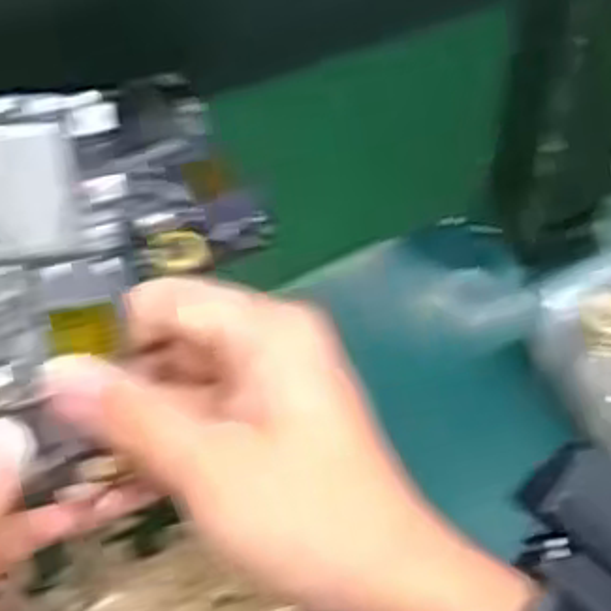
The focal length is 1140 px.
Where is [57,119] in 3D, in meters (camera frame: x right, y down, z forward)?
(-0.079, -0.058, 0.387)

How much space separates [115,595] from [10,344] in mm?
136

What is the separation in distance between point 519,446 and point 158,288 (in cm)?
20.0

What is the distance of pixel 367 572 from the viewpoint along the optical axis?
13.91 inches

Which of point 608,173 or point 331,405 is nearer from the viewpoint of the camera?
point 331,405

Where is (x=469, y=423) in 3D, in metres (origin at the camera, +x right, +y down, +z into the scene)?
(0.076, 0.055, 0.523)

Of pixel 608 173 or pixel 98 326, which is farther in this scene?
pixel 608 173

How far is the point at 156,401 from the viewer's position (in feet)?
1.194

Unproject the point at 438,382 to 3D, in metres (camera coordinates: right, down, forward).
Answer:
(0.062, 0.036, 0.527)

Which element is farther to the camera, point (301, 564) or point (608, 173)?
point (608, 173)

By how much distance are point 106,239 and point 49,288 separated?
0.96 inches

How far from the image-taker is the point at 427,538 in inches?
14.01

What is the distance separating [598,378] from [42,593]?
0.819ft

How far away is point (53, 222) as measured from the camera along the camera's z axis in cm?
38.7

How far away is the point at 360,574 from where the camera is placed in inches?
13.93

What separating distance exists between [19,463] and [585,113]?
0.253 metres

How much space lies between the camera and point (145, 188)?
1.929ft

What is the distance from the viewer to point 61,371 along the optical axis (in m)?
0.371

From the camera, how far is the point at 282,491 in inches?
14.02

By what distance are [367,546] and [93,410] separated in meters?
0.097

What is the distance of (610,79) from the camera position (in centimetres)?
44.9
